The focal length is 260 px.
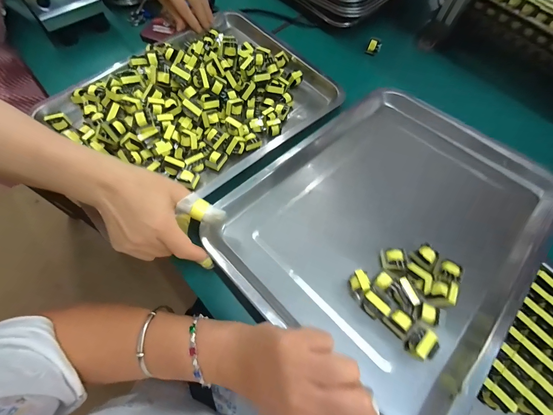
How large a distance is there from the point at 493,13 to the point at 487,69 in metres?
0.103

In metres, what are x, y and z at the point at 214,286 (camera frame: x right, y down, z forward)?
(-0.074, 0.095, 0.309)

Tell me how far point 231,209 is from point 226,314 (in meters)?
0.123

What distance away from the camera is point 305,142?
0.355 m

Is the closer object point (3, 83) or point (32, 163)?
point (32, 163)

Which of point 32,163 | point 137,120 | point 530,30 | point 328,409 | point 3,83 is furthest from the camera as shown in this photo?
point 3,83

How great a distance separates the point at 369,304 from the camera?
0.801 feet

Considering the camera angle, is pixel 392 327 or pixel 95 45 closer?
pixel 392 327

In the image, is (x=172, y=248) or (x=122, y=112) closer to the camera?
(x=172, y=248)

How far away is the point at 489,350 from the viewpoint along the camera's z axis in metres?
0.223

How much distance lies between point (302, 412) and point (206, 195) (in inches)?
8.63

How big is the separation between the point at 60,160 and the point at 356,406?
29.3 centimetres

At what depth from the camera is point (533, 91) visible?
0.510m

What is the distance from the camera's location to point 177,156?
0.334 m

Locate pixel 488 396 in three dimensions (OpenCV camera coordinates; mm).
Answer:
(205, 182, 248)

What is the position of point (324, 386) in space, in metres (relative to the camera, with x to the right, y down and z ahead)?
(0.033, 0.122, 0.176)

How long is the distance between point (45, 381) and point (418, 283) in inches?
13.05

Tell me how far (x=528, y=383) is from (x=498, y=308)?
0.287ft

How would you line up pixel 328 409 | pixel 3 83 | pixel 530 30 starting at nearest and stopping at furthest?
1. pixel 328 409
2. pixel 530 30
3. pixel 3 83

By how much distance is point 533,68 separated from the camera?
485 mm

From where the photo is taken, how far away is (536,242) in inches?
11.31

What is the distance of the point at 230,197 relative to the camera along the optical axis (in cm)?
30.6

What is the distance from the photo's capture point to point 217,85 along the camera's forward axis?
35.1 cm
